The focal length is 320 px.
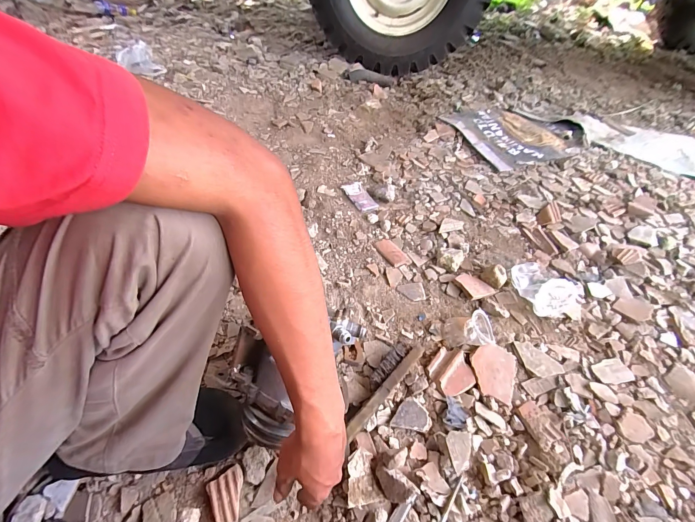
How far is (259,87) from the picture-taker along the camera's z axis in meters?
1.328

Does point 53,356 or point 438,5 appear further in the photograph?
point 438,5

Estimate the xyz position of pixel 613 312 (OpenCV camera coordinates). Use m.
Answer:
(0.613, 0.119, 0.748)

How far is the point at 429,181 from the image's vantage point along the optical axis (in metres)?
1.022

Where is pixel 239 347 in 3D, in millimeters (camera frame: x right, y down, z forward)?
(-162, 130, 486)

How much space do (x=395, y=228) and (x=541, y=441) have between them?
0.546 metres

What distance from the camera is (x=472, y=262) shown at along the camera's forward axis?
0.808 meters

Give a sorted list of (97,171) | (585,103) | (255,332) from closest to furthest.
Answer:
(97,171) < (255,332) < (585,103)

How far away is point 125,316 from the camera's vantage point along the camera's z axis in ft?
0.754

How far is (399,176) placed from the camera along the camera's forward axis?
1027mm

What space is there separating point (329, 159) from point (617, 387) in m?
0.914

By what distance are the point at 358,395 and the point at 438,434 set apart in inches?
5.96

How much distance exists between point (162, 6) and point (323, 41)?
4.023ft

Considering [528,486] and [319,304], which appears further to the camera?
[528,486]

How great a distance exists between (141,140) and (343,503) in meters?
0.543

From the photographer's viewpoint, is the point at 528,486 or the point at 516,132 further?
the point at 516,132

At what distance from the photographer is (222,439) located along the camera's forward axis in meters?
0.503

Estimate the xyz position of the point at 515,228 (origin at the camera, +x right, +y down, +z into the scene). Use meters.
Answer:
(0.468, -0.090, 0.905)

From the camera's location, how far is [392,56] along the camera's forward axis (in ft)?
4.915

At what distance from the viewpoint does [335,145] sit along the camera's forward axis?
3.630 ft

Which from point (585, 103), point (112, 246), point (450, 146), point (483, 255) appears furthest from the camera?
point (585, 103)

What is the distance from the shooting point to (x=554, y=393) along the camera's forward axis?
0.622 meters

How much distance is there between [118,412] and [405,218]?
2.446ft
